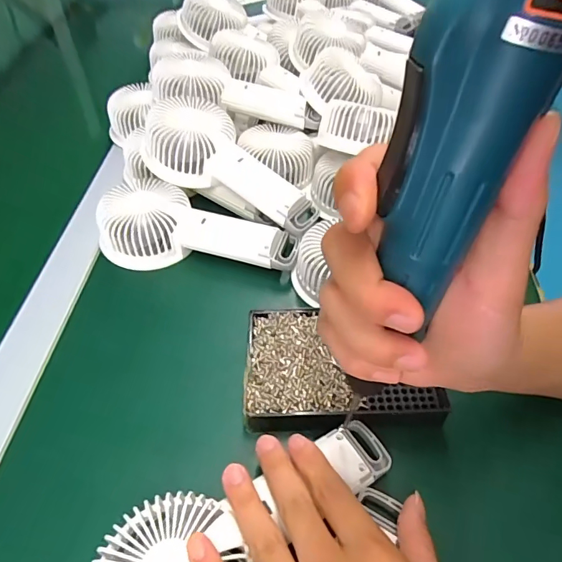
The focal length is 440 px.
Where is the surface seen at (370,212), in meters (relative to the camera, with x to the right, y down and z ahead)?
(0.031, -0.023, 0.152)

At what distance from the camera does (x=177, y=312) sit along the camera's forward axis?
395 millimetres

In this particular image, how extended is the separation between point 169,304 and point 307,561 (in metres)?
0.251

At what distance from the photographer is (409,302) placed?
0.167 metres

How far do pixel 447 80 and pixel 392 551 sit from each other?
0.628 feet

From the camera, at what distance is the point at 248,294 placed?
15.55 inches

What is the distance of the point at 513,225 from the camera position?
154 mm

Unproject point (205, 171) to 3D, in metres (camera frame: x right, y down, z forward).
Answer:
(-0.068, -0.099, 0.408)

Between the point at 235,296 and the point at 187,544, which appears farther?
the point at 235,296

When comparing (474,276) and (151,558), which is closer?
(474,276)

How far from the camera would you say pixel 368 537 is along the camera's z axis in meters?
0.198

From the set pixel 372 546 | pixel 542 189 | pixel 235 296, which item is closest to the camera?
pixel 542 189

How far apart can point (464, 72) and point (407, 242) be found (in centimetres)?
5.7

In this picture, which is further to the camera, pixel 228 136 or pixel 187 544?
pixel 228 136

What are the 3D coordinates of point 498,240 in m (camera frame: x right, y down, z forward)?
(0.079, -0.015, 0.159)

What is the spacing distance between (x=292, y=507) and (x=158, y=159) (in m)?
0.316

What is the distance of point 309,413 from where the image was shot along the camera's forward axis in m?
0.288

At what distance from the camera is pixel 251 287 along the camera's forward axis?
1.293 feet

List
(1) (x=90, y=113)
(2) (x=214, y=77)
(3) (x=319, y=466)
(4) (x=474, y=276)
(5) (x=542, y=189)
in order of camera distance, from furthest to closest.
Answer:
1. (1) (x=90, y=113)
2. (2) (x=214, y=77)
3. (3) (x=319, y=466)
4. (4) (x=474, y=276)
5. (5) (x=542, y=189)

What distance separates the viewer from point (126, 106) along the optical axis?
1.617 ft

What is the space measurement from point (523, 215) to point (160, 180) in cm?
33.5

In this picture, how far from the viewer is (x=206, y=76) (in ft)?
1.515
